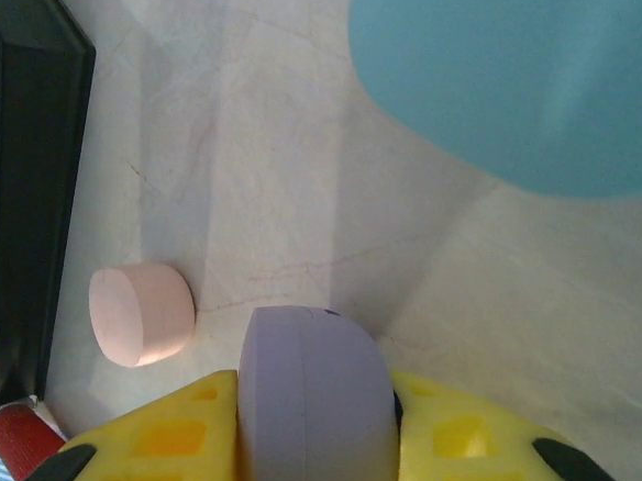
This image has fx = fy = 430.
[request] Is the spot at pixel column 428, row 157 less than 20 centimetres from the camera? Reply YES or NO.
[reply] YES
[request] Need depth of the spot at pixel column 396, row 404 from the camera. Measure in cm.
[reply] 7.6 centimetres
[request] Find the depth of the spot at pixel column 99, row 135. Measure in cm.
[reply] 22.4 centimetres
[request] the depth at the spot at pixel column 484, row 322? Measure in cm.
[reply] 9.1 centimetres
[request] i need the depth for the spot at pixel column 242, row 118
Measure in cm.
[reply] 13.8 centimetres
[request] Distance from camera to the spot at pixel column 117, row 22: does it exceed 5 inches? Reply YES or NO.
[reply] YES
